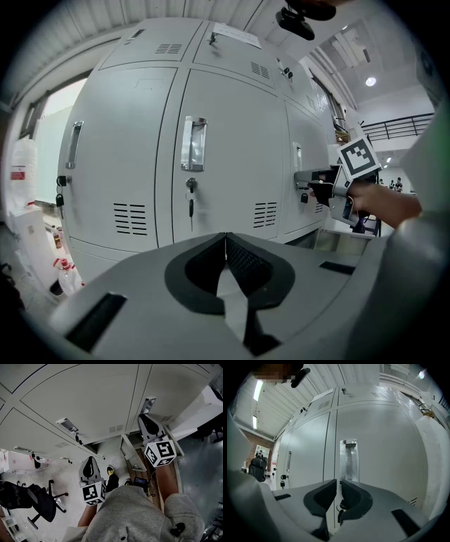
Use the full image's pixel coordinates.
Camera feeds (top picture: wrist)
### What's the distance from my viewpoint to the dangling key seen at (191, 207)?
6.2 inches.

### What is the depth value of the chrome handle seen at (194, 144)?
Close to 7.5 inches.

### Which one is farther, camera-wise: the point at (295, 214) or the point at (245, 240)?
The more distant is the point at (295, 214).

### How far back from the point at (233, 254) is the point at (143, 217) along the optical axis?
Just about 2.9 inches.

